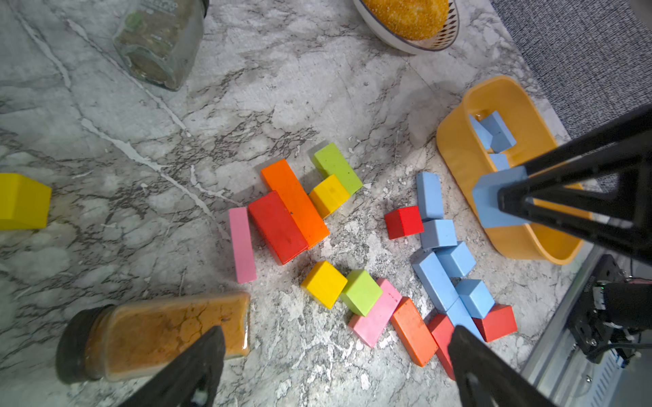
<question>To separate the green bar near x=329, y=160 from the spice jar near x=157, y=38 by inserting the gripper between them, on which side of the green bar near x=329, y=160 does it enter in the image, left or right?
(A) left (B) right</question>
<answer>A</answer>
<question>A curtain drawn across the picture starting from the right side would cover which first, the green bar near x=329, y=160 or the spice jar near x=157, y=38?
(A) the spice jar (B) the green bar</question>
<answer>B</answer>
